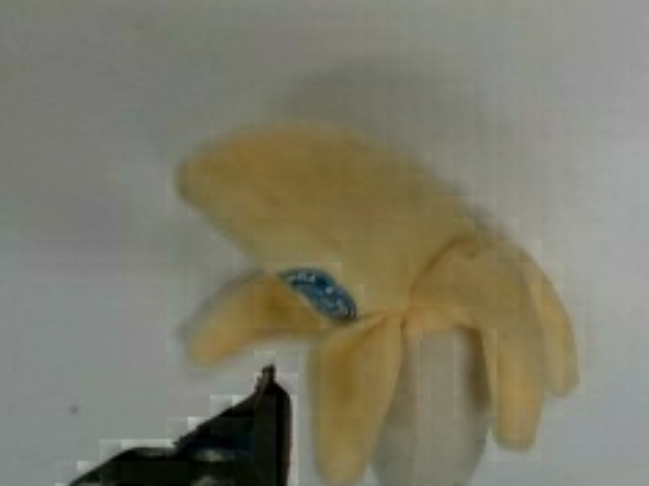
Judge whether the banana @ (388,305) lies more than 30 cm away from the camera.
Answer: No
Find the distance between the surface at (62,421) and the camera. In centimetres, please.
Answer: That's 23.3 cm.
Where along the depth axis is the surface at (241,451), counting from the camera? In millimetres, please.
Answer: 123 mm.
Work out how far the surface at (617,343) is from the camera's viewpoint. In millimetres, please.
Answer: About 234 mm.
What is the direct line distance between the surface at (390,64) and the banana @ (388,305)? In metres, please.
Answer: Straight line: 0.072 m.
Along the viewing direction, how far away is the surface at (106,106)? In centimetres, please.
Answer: It's roughly 24.9 cm from the lens.
